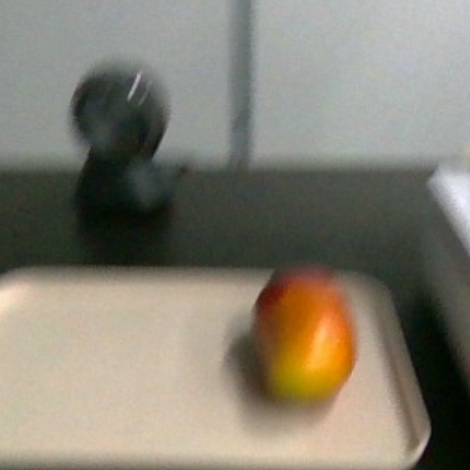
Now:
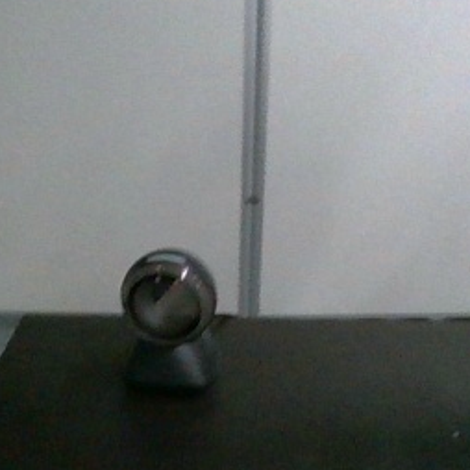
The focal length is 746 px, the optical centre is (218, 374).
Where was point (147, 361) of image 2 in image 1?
[100, 185]
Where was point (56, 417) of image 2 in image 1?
[8, 237]
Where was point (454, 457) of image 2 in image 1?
[404, 260]
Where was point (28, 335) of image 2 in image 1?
out of view
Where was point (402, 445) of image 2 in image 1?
[353, 251]
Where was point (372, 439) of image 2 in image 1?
[324, 247]
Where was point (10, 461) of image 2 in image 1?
out of view
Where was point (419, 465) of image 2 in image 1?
[368, 265]
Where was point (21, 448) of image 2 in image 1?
out of view
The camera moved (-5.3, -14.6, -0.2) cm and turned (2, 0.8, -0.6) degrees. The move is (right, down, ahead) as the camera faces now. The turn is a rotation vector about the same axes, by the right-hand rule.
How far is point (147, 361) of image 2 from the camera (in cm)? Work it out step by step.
Same point in image 1: (100, 185)
Lens distortion: small
Without the rotation = (100, 185) rotated by (-2, -0.8, 0.6) degrees = (92, 211)
Parallax in y = 211 - 361 = -150 px
Pixels from centre = 211 - 374 = -163 px
Depth = (focal length * move down - pixels from centre * move ahead) / parallax = (746 * (-14.6) - (-163) * (-0.2)) / (-150) = (-10891.6 - 32.6) / (-150) = -10924.2 / (-150) = 72.8 cm
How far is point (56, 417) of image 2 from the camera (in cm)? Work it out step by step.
Same point in image 1: (8, 237)
Lens distortion: small
Without the rotation = (8, 237) rotated by (-2, -0.8, 0.6) degrees = (-1, 261)
Parallax in y = 261 - 417 = -156 px
Pixels from centre = 261 - 374 = -113 px
Depth = (focal length * move down - pixels from centre * move ahead) / parallax = (746 * (-14.6) - (-113) * (-0.2)) / (-156) = (-10891.6 - 22.6) / (-156) = -10914.2 / (-156) = 70.0 cm
